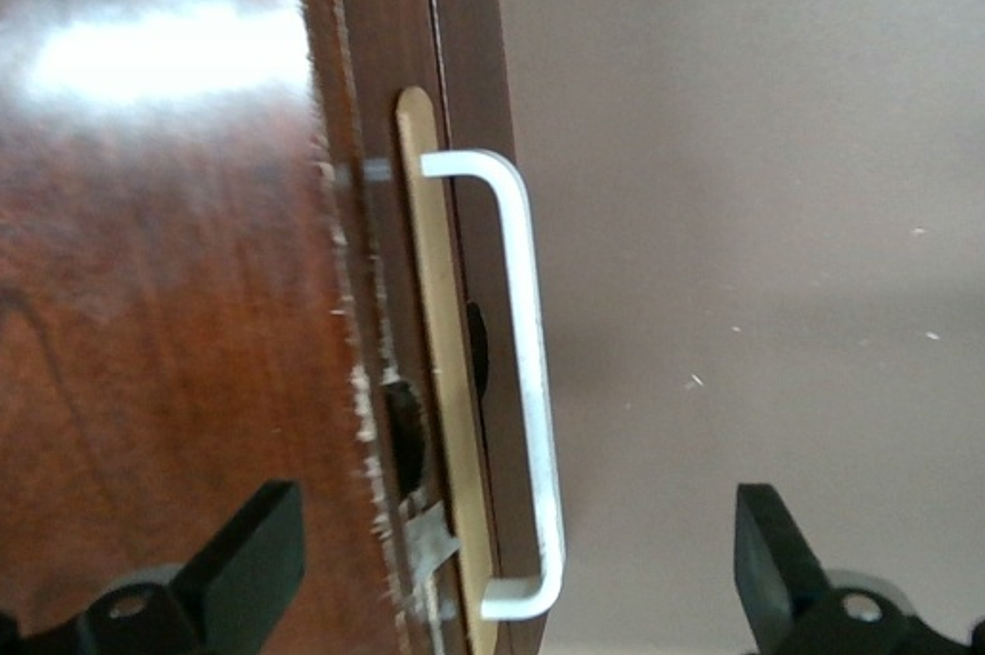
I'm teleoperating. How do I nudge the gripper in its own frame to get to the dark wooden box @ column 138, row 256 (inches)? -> left: 4.0, up: 2.2 and forward: 1.3
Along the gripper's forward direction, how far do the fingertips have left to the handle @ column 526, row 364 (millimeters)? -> 76
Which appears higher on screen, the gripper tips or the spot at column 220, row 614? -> the gripper tips
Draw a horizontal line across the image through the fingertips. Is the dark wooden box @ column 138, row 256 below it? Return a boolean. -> false
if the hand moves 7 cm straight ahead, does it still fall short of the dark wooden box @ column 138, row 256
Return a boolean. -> false
